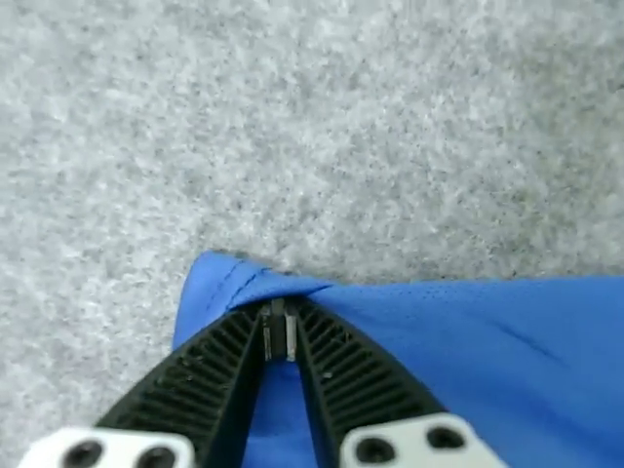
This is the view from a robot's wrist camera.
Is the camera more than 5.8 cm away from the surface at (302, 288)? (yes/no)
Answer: Yes
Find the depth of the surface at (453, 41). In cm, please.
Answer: It's 11.5 cm away.
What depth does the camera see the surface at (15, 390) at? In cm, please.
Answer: 12.5 cm.
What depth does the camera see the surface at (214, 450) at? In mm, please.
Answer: Roughly 76 mm from the viewpoint.
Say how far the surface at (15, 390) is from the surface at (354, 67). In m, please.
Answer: I get 0.129 m.
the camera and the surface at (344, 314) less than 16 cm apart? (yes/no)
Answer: Yes
